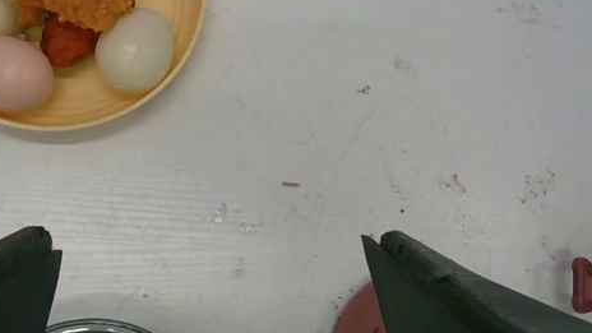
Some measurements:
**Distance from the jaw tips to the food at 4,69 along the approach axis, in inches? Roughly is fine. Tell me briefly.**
The food at 4,69 is 7 inches ahead.

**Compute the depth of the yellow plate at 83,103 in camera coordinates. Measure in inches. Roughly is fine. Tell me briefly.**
It's 14 inches away.

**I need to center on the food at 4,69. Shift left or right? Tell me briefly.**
Should be left.

